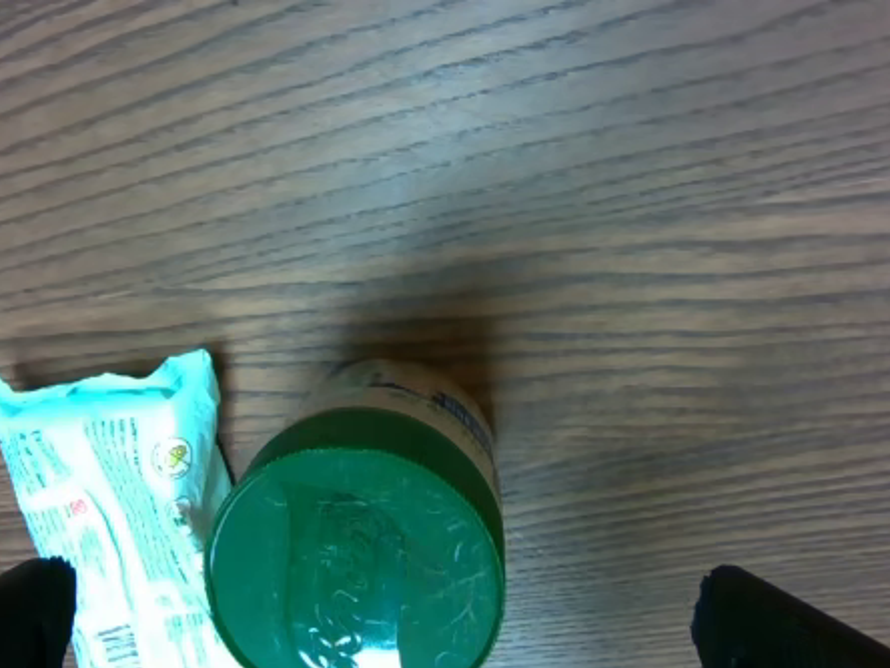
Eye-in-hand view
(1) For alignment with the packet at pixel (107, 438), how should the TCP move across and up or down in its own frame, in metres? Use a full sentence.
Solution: In the end effector's frame, pointing the fingers straight at the packet at pixel (107, 438) calls for a shift of 0.087 metres left and 0.034 metres down.
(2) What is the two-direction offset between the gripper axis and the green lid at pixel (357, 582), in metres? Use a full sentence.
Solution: In the gripper frame, pointing the fingers straight at the green lid at pixel (357, 582) calls for a shift of 0.006 metres left and 0.026 metres down.
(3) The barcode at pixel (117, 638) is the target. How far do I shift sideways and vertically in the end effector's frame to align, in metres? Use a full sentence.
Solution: The sideways and vertical offset from the gripper's axis to the barcode at pixel (117, 638) is 0.096 metres left and 0.112 metres down.
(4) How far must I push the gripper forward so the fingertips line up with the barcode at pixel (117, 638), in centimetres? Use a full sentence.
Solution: The axial distance from the jaws to the barcode at pixel (117, 638) is 9.2 centimetres.
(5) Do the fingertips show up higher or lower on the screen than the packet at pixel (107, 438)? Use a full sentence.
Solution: The fingertips are lower in the shot.
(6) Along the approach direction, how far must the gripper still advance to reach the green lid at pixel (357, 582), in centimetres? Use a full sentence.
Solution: The forward distance from the fingertips along the approach axis to the green lid at pixel (357, 582) is 3.0 centimetres.
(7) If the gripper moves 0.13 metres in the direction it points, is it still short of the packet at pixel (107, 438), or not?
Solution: No.
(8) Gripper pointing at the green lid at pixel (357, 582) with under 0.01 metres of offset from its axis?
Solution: No.
